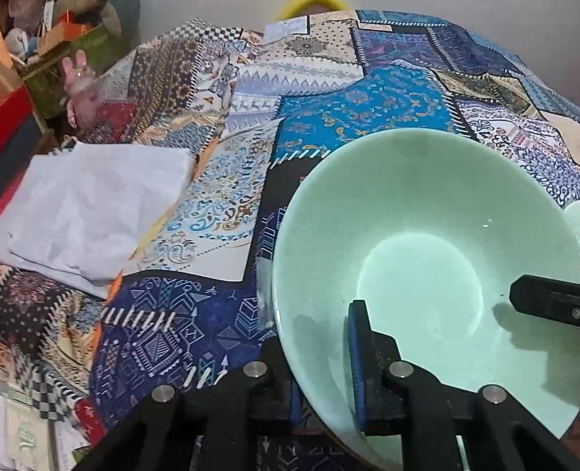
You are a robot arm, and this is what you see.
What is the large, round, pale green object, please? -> A bowl
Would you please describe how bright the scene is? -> Well lit
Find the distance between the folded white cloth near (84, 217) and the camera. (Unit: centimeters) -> Around 43.6 centimeters.
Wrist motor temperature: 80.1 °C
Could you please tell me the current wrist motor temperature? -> 80.1 °C
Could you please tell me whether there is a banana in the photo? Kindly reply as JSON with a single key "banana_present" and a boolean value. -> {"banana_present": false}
